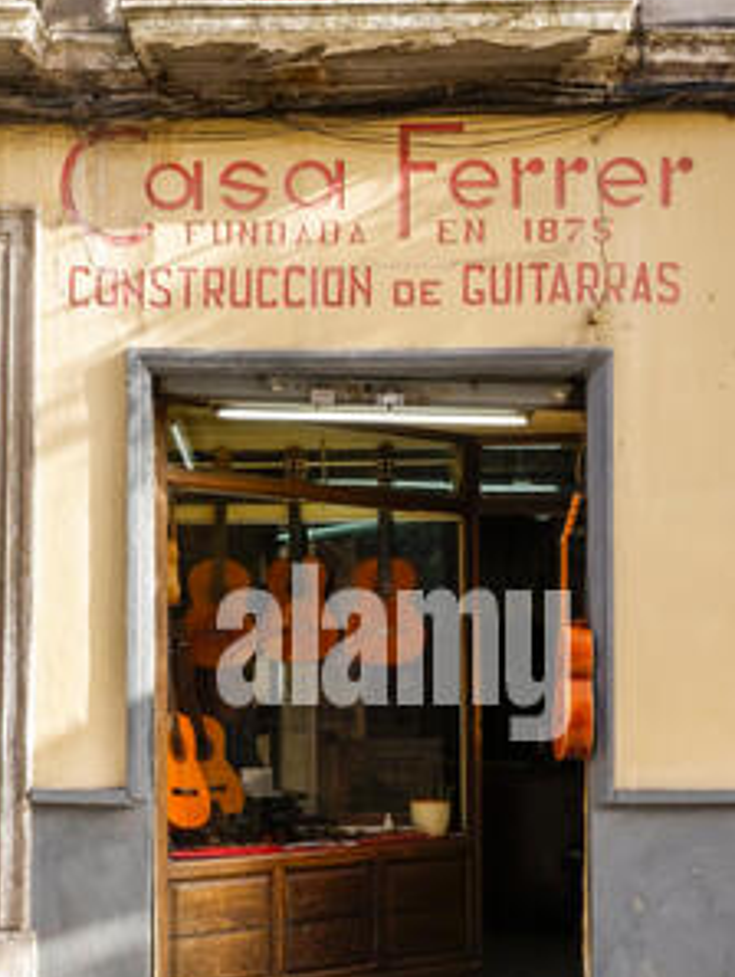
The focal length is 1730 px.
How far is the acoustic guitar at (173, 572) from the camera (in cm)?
818.0
